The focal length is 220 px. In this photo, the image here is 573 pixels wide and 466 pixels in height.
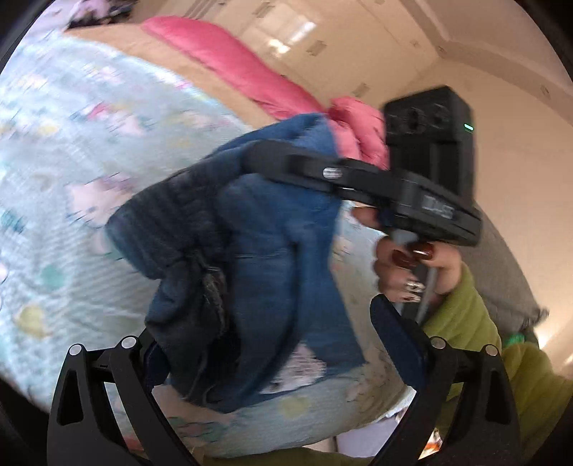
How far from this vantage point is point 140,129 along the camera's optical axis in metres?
0.239

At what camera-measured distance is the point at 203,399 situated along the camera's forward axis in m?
0.109

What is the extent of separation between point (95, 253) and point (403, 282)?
9.71 inches

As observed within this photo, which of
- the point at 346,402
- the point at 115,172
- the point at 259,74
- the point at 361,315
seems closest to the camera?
the point at 115,172

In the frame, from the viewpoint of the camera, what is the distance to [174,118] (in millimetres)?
315

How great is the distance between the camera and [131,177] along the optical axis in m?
0.192

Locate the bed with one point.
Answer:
[72, 179]

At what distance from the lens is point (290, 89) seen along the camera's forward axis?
0.860m

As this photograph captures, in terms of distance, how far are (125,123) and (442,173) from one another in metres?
0.371

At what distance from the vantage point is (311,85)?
218.2 cm

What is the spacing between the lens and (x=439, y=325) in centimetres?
15.6

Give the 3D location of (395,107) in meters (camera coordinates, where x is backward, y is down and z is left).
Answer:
(-0.150, -0.112, -0.097)

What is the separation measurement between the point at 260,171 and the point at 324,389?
0.741 feet

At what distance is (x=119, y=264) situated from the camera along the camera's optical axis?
13.9cm

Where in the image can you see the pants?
[251, 258]

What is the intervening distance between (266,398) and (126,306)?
13.4cm

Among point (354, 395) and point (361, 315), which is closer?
point (354, 395)

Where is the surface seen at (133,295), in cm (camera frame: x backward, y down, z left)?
(-13.4, 4.5, 11.5)

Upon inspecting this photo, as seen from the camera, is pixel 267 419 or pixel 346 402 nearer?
pixel 267 419
